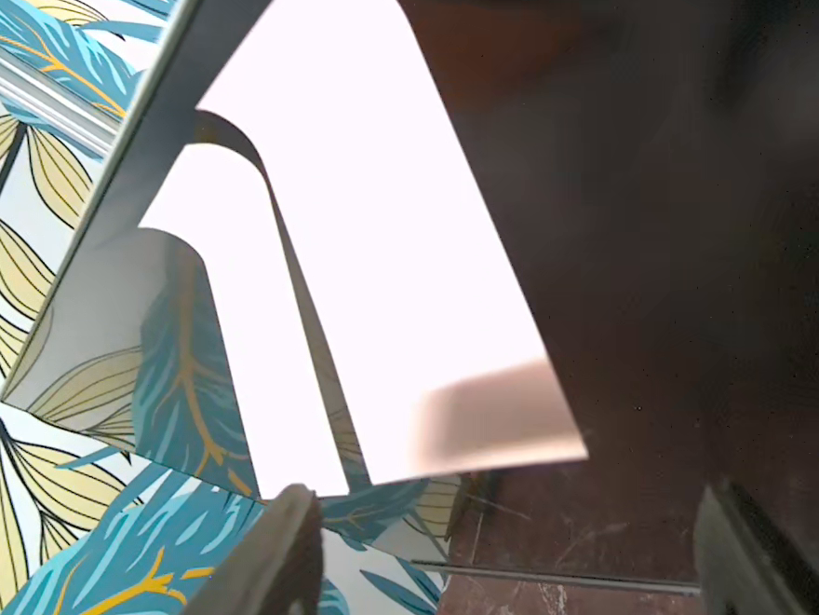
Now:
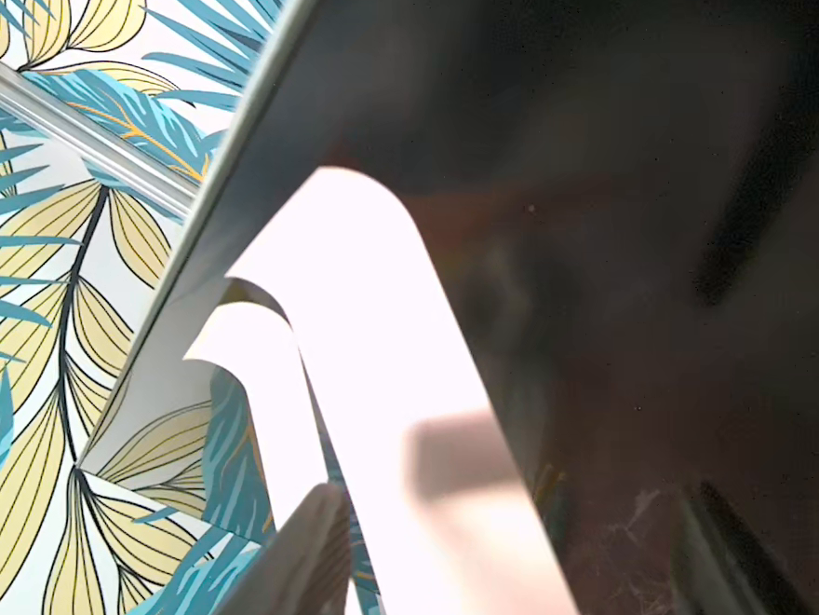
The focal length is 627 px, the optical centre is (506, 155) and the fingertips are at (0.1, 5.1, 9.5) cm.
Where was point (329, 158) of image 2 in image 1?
out of view
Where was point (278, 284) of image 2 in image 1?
[255, 120]
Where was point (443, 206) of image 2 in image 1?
[437, 16]
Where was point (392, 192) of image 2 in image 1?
out of view
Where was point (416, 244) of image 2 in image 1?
[413, 49]
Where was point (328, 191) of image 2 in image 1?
out of view
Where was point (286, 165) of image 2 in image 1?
out of view
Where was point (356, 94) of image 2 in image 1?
out of view
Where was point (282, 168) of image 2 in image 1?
out of view
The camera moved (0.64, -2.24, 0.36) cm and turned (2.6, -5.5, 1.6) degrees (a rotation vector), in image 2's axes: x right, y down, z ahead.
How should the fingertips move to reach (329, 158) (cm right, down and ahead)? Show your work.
Same point in image 1: out of view, so can't triangulate
Estimated depth ≈ 8.6 cm
Right of the camera = (x - centre x) × depth / focal length = (329 - 506) × 8.6 / 627 = -2.4 cm
Down from the camera = (y - centre y) × depth / focal length = (158 - 155) × 8.6 / 627 = 0.0 cm
From the fingertips = (right, down, depth) - fingertips = (-2.4, 0.0, 8.6) - (0.1, 5.1, 9.5) = (-2.5, -5.1, -0.9) cm
Between the fingers? no
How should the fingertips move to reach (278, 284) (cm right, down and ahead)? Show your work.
Same point in image 1: (255, 120)
Lens distortion: small, but non-square pixels can throw off triangulation
Estimated depth ≈ 11.8 cm
Right of the camera = (x - centre x) × depth / focal length = (278 - 506) × 11.8 / 627 = -4.3 cm
Down from the camera = (y - centre y) × depth / focal length = (284 - 155) × 11.8 / 627 = 2.4 cm
From the fingertips = (right, down, depth) - fingertips = (-4.3, 2.4, 11.8) - (0.1, 5.1, 9.5) = (-4.4, -2.7, 2.3) cm
Between the fingers? no
